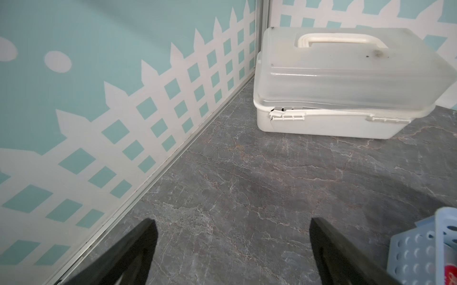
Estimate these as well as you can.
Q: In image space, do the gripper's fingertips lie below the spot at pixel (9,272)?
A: No.
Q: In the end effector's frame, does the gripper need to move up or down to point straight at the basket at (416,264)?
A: Down.
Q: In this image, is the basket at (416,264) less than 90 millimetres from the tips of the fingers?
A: No.
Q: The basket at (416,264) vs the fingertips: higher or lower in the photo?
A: Lower.
